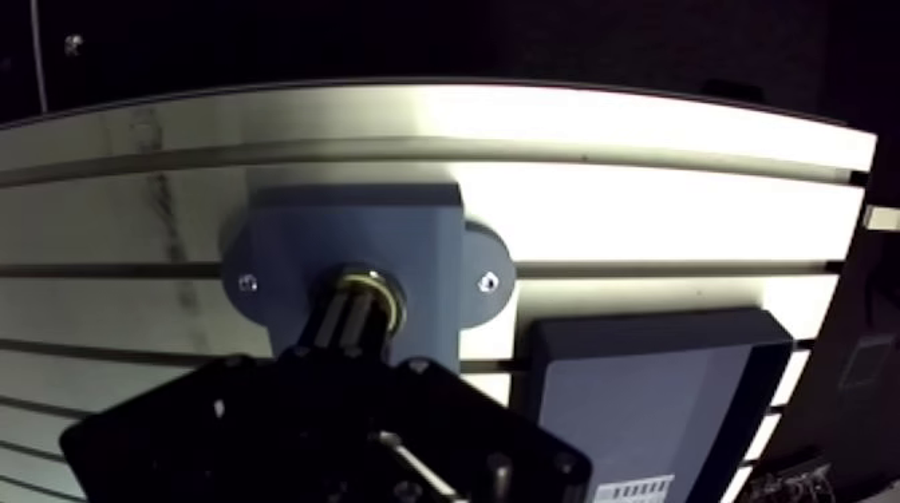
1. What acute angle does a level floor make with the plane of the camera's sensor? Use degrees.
26
